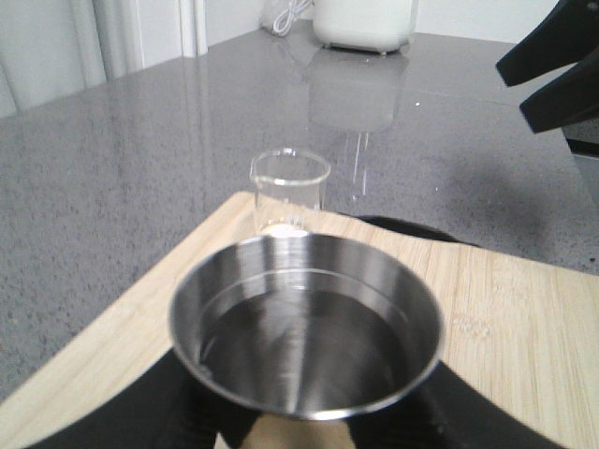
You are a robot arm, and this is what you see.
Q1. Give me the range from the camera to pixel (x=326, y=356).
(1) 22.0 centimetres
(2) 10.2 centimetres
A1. (2)

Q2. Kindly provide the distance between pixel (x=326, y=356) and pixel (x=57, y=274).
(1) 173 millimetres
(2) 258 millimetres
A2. (2)

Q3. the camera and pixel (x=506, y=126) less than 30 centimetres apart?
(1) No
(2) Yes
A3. (1)

